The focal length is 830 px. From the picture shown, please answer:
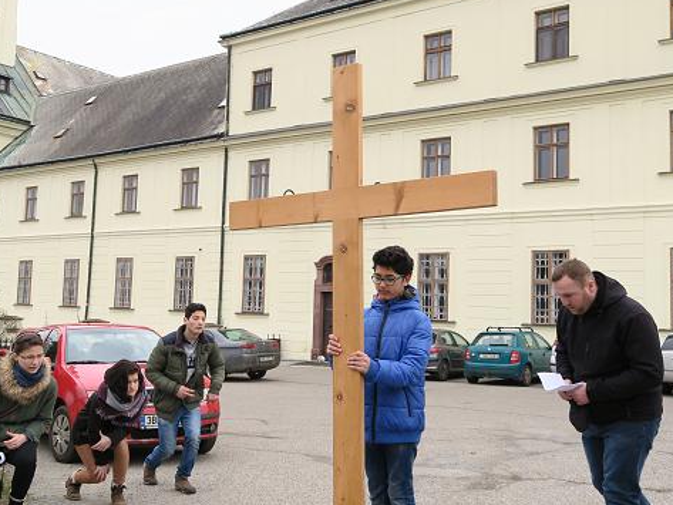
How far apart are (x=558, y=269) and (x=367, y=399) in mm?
1321

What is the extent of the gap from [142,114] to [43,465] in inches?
1118

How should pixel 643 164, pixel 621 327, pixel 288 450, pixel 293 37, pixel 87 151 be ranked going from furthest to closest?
pixel 87 151 → pixel 293 37 → pixel 643 164 → pixel 288 450 → pixel 621 327

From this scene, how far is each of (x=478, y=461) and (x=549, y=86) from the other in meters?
16.0

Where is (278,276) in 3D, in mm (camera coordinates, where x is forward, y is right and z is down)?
(27550, -1946, 803)

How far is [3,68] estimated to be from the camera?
1645 inches

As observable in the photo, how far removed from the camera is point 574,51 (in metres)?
22.7

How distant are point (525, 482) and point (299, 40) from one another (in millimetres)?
22569

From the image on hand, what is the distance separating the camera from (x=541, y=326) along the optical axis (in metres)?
22.3

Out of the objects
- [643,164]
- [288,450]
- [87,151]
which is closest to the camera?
[288,450]

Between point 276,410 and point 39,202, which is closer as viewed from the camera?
point 276,410

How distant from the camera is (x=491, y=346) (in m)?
20.4

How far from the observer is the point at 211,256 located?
96.7ft

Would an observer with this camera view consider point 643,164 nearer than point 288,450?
No

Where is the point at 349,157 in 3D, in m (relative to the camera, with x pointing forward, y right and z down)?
(4.49, 0.07, -0.52)

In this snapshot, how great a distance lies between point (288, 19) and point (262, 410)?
726 inches

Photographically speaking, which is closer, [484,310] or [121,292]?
[484,310]

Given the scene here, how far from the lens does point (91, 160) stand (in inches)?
1342

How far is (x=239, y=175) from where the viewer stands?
96.1 ft

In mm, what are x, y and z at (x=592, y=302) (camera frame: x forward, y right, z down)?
(4787, 1447, 281)

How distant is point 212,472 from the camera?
27.5 feet

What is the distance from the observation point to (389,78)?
26.1 metres

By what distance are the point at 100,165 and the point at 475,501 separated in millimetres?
29477
